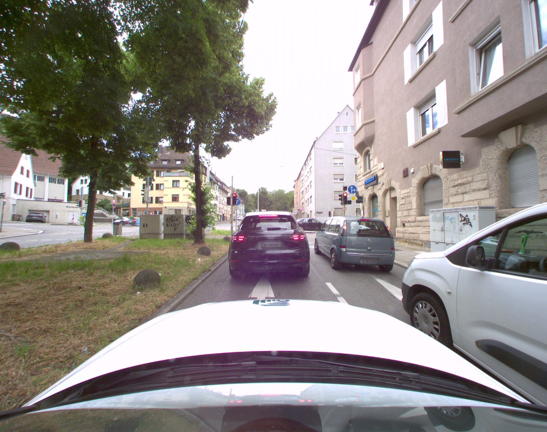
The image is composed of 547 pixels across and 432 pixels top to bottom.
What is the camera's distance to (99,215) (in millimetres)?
43288

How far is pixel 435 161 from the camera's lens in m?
9.62

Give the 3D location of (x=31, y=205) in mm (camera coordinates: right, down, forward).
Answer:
(-36422, -1529, 32984)

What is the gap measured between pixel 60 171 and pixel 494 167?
49.3ft

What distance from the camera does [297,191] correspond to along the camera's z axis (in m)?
64.9

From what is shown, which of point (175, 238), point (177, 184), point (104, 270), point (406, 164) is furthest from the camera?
point (177, 184)

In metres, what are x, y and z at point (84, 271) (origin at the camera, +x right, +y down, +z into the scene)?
(-4.04, 1.16, 4.72)

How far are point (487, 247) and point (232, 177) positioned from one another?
14.8 meters

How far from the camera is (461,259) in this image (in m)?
2.32

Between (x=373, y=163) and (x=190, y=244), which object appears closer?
(x=190, y=244)

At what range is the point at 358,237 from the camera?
6280mm

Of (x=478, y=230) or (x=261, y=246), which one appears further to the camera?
(x=261, y=246)

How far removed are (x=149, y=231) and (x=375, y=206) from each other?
48.5 ft

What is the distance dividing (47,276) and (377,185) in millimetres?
15604

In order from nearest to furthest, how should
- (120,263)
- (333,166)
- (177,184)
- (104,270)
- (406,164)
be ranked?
(104,270) → (120,263) → (406,164) → (333,166) → (177,184)

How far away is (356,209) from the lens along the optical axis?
37.3 metres

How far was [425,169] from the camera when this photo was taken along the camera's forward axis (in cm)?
1002

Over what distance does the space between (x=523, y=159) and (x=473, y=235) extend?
6750 mm

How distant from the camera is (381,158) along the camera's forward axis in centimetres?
1435

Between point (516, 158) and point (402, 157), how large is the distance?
18.1ft

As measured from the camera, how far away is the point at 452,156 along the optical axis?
26.9ft

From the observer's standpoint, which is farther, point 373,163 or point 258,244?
point 373,163

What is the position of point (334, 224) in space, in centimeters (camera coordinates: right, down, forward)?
(189, 26, 701)
